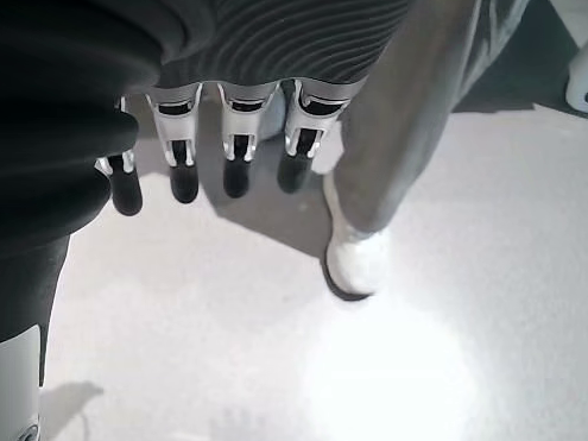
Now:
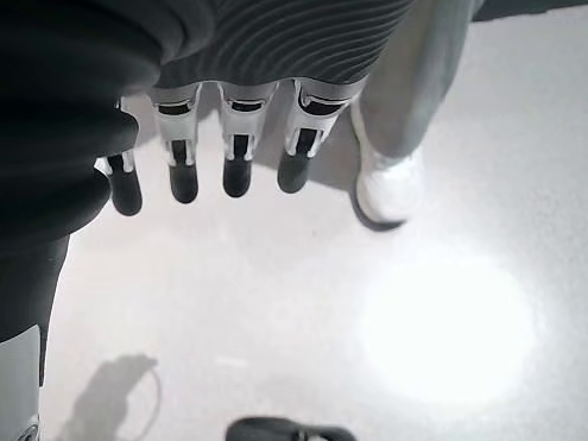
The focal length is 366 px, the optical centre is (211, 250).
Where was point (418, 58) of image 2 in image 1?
[398, 147]
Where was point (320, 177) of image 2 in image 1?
[293, 242]
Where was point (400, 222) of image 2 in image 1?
[368, 294]
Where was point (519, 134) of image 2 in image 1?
[475, 220]
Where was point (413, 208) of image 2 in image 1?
[381, 282]
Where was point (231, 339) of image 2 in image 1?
[192, 408]
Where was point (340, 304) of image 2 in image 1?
[308, 376]
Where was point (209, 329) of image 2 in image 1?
[170, 396]
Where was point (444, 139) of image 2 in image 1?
[409, 218]
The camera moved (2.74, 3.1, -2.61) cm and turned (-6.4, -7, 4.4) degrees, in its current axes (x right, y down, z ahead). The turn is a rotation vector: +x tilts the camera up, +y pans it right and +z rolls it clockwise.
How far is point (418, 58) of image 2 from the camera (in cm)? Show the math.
Same point in image 1: (398, 147)
Lens distortion: small
Corrected for the turn = (398, 147) rotated by (6.4, 7, -4.4) degrees = (457, 74)
Shift in x = 457 - 418 = 39 px
Pixels from centre = 457 - 211 = 246 px
Depth = (focal length · move right - pixels from centre · move ahead) / shift = (366 · 2.74 - 246 · (-2.61)) / 39 = (1002.84 - (-642.06)) / 39 = 1644.9 / 39 = 42.2 cm
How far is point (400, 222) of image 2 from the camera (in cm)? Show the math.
Same point in image 1: (368, 294)
Lens distortion: small
Corrected for the turn = (368, 294) rotated by (6.4, 7, -4.4) degrees = (425, 240)
Shift in x = 425 - 400 = 25 px
Pixels from centre = 425 - 211 = 214 px
Depth = (focal length · move right - pixels from centre · move ahead) / shift = (366 · 2.74 - 214 · (-2.61)) / 25 = (1002.84 - (-558.54)) / 25 = 1561.38 / 25 = 62.5 cm
